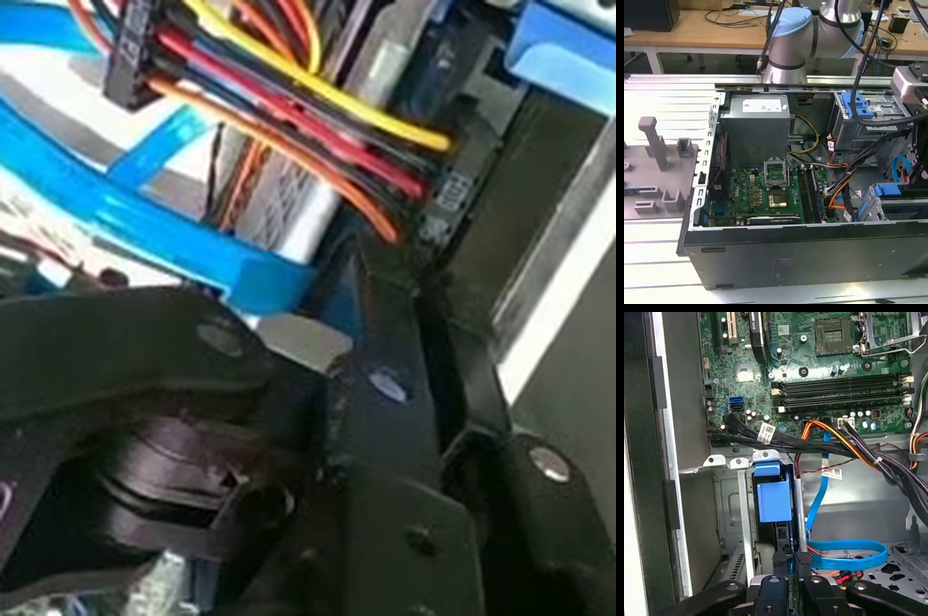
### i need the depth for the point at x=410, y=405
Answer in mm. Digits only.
117

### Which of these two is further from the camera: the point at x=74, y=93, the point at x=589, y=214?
point at x=74, y=93

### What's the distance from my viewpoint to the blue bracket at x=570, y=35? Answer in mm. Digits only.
151

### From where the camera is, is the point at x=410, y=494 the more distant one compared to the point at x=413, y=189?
no

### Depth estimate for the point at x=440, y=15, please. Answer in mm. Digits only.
161

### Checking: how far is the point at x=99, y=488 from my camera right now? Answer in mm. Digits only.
107

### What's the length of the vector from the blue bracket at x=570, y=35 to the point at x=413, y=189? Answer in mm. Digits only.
29

